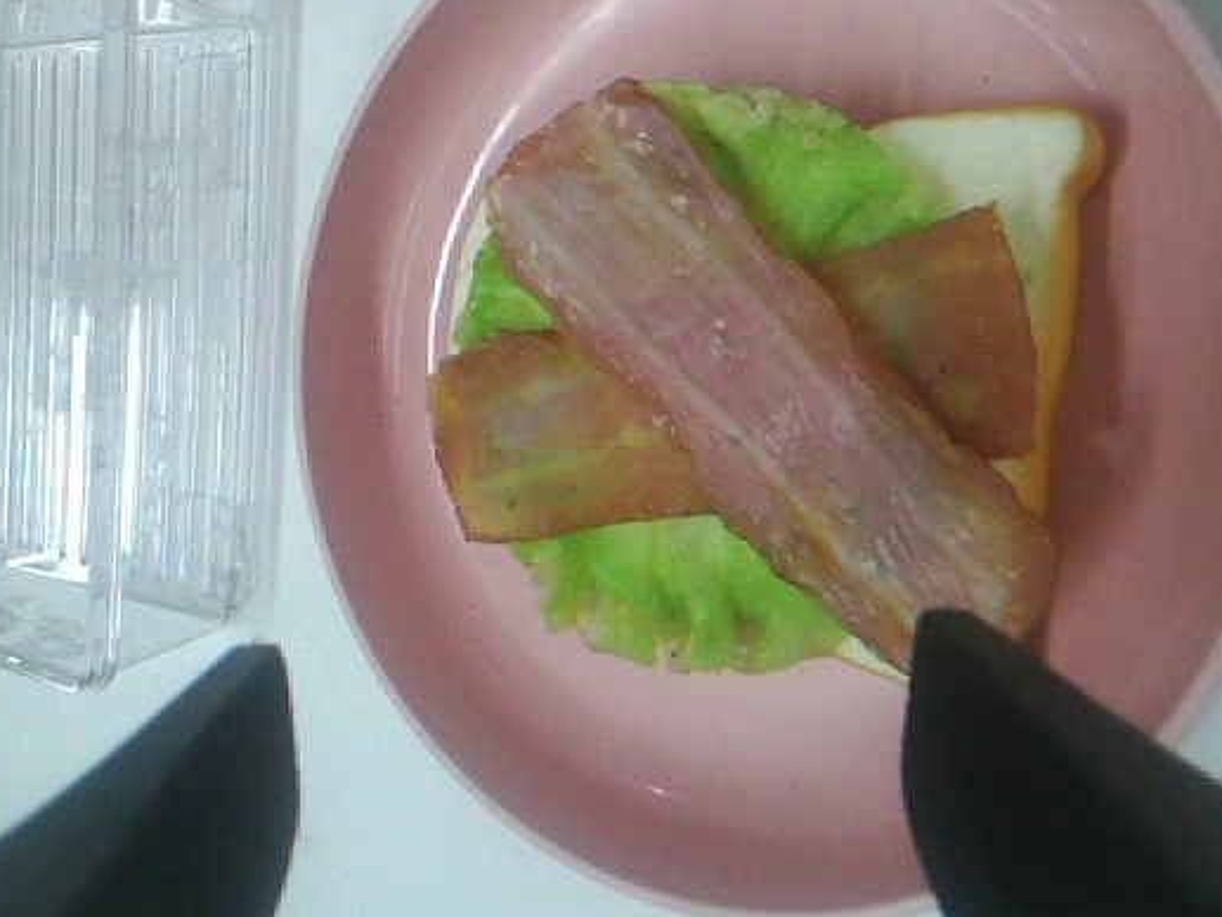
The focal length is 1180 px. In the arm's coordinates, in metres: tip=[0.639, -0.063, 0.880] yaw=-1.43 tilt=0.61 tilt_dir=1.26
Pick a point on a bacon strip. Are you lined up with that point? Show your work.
Bacon strip: at (889, 521)
Where the gripper would land if lowered vertically: (865, 536)
Error right in the picture ≈ 0.004 m
Error up in the picture ≈ 0.004 m
Picture right, in the arm's axes = (cos(yaw), sin(yaw)) = (cos(-1.43), sin(-1.43)) = (0.140, -0.990)
Picture up, in the arm's axes = (-sin(yaw), cos(yaw)) = (0.990, 0.140)
Move = error right * picture right + error up * picture up = 0.004 * (0.140, -0.990) + 0.004 * (0.990, 0.140) = (0.005, -0.003) m
Goal = tip + move = (0.639, -0.063) + (0.005, -0.003) = (0.644, -0.066) m
Distance to move = sqrt(0.005^2 + (-0.003)^2) = 0.006 m
Lined up (within 0.02 m)? 0.006 < 0.02, so yes
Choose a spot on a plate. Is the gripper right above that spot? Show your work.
Plate: at (736, 792)
Where the gripper would land if lowered vertically: (865, 536)
Error right in the picture ≈ -0.034 m
Error up in the picture ≈ -0.065 m
Picture right, in the arm's axes = (cos(yaw), sin(yaw)) = (cos(-1.43), sin(-1.43)) = (0.140, -0.990)
Picture up, in the arm's axes = (-sin(yaw), cos(yaw)) = (0.990, 0.140)
Move = error right * picture right + error up * picture up = -0.034 * (0.140, -0.990) + (-0.065) * (0.990, 0.140) = (-0.069, 0.025) m
Goal = tip + move = (0.639, -0.063) + (-0.069, 0.025) = (0.570, -0.038) m
Distance to move = sqrt((-0.069)^2 + 0.025^2) = 0.073 m
Lined up (within 0.02 m)? 0.073 >= 0.02, so no
